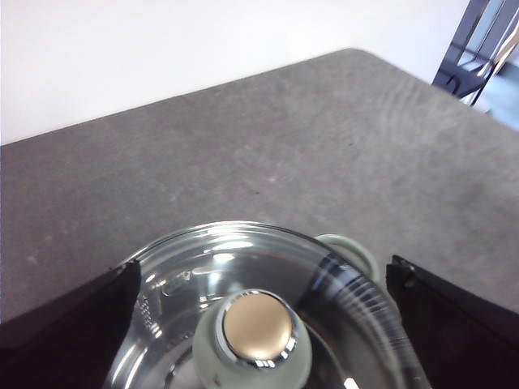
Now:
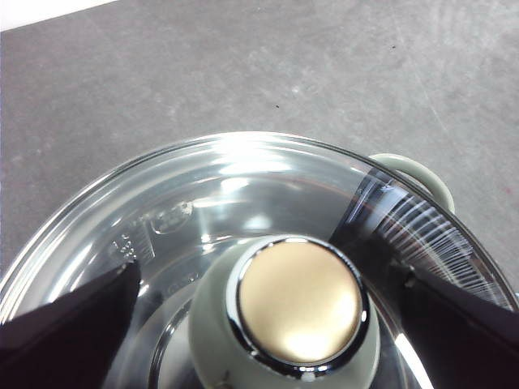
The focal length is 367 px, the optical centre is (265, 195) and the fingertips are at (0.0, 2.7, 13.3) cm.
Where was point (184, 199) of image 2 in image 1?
[185, 269]
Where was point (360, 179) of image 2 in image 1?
[310, 253]
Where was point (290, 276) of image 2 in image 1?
[252, 313]
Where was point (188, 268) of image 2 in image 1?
[187, 324]
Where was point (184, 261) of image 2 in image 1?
[183, 316]
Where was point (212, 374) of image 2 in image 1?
[208, 376]
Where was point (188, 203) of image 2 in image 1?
[188, 272]
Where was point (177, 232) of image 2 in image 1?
[180, 294]
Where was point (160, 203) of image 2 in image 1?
[169, 272]
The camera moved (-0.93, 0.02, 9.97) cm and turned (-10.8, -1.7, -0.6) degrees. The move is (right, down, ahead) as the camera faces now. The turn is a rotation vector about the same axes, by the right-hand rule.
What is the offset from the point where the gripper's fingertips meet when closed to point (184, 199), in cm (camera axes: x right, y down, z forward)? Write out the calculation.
In image 1: (185, 269)
Lens distortion: small, but the shift is too small to rely on once the turn is undone
Estimated depth ~ 21.1 cm
Right of the camera = (x - centre x) * depth / focal length = (184 - 265) * 21.1 / 367 = -4.7 cm
Down from the camera = (y - centre y) * depth / focal length = (199 - 195) * 21.1 / 367 = 0.2 cm
Offset = (right, down, depth) - fingertips = (-4.7, 0.2, 21.1) - (0.0, 2.7, 13.3) = (-4.7, -2.5, 7.8) cm
Would closing now pinch that exact spot? no
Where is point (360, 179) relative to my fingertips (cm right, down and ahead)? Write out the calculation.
In image 1: (310, 253)
Lens distortion: small
With the camera's turn undone = (310, 253) rotated by (10.8, 1.7, 0.6) degrees = (320, 184)
Shift in x = 320 - 360 = -40 px
Pixels from centre = 320 - 265 = 55 px
Depth = (focal length * move right - pixels from centre * move ahead) / shift = (367 * (-0.93) - 55 * 9.97) / (-40) = (-341.31 - 548.35) / (-40) = -889.66 / (-40) = 22.2 cm
Right of the camera = (x - centre x) * depth / focal length = (360 - 265) * 22.2 / 367 = 5.7 cm
Down from the camera = (y - centre y) * depth / focal length = (179 - 195) * 22.2 / 367 = -1.0 cm
Offset = (right, down, depth) - fingertips = (5.7, -1.0, 22.2) - (0.0, 2.7, 13.3) = (5.7, -3.7, 8.9) cm
Would closing now pinch that exact spot? no
